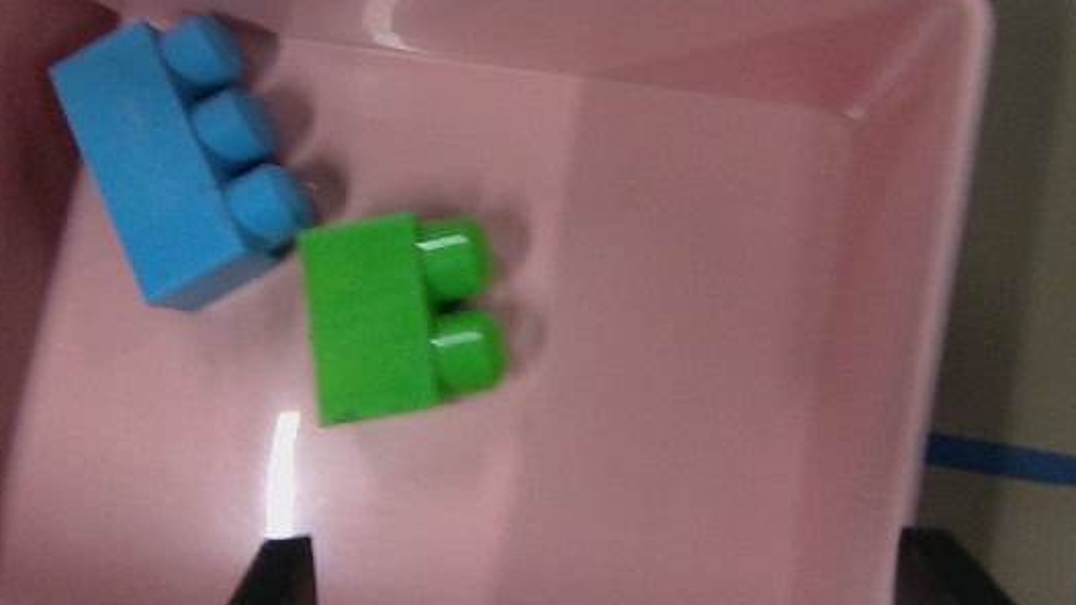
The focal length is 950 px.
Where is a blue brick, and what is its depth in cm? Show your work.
Position in the image: (178, 146)
Endpoints: (125, 30), (241, 282)
Size in the image = sqrt((241 - 125)**2 + (282 - 30)**2) = 277 px
Physical size ~ 9.7 cm
Depth = focal length * physical size / size in the image = 950 * 9.7 / 277 = 33.3 cm
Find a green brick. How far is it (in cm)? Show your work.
Position in the image: (391, 350)
Endpoints: (385, 217), (415, 410)
Size in the image = sqrt((415 - 385)**2 + (410 - 217)**2) = 195 px
Physical size ~ 6.2 cm
Depth = focal length * physical size / size in the image = 950 * 6.2 / 195 = 30.2 cm
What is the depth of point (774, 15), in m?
0.26
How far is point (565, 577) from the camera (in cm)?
31.3
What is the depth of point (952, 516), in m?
0.30
